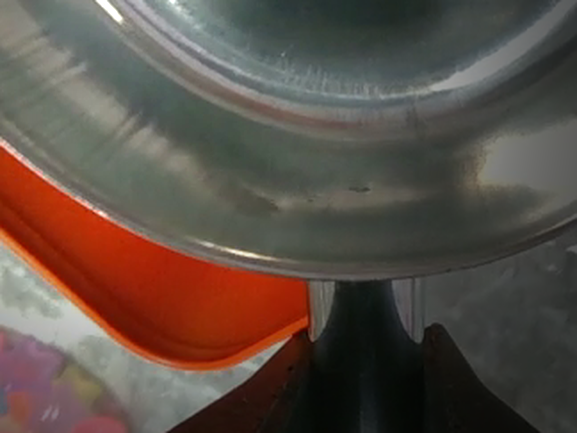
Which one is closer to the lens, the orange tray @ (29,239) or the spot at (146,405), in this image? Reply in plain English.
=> The orange tray @ (29,239) is nearer the lens.
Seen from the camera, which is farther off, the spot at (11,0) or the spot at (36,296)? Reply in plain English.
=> I think the spot at (36,296).
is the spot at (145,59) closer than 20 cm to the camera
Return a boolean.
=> True
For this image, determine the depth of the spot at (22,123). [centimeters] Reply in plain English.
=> Estimated at 9.5 cm.
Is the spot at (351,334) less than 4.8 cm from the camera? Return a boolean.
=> False
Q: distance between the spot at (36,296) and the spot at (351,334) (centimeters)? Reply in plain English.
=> Around 15.8 cm.
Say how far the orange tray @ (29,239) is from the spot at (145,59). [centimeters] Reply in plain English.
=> roughly 4.8 cm
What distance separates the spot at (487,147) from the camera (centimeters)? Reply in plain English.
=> Close to 10.1 cm.
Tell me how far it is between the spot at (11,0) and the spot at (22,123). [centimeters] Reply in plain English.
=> About 1.6 cm, straight-line.
